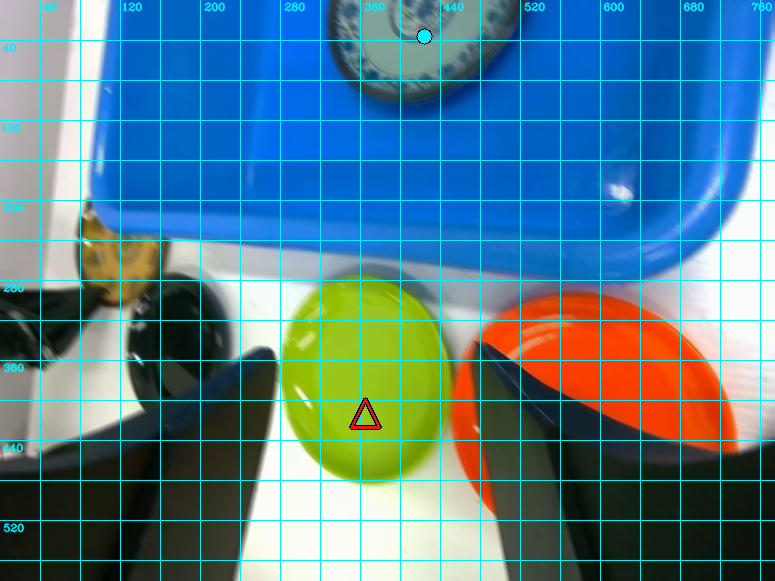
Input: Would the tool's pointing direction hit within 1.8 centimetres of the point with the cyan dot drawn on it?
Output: nope
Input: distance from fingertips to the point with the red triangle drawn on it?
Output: 21.9 centimetres
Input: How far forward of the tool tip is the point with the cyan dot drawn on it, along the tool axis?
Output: 27.0 centimetres
